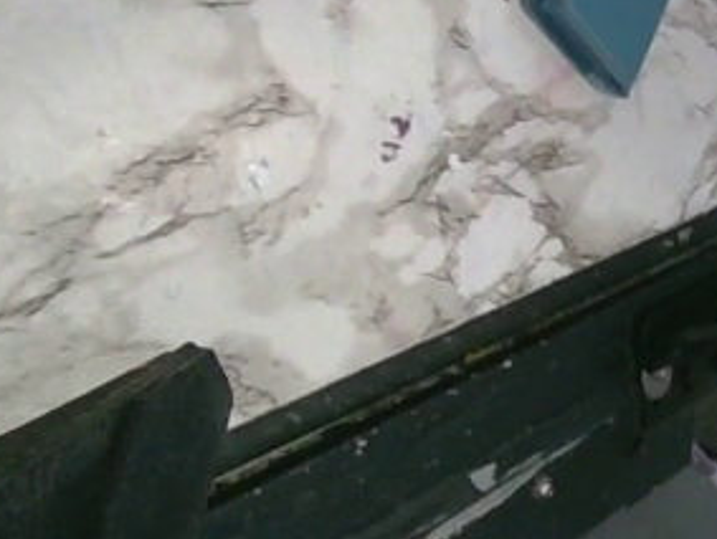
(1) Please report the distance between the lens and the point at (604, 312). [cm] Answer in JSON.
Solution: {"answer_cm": 50.5}
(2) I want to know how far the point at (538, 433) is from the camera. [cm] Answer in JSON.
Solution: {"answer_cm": 48.9}
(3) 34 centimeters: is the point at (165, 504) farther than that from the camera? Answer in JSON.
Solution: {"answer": false}
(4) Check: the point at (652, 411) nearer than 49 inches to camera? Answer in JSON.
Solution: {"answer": true}
